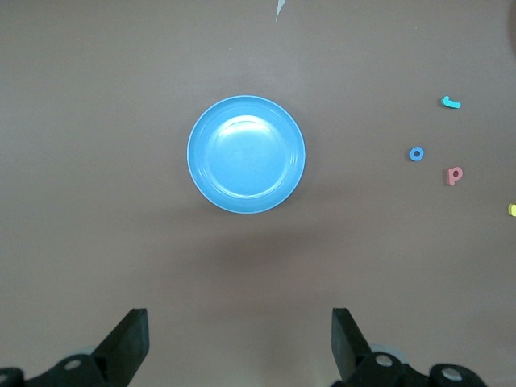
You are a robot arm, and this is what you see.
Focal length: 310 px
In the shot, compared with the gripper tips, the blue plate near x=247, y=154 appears higher.
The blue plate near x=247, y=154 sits 0.401 m from the gripper's fingertips.
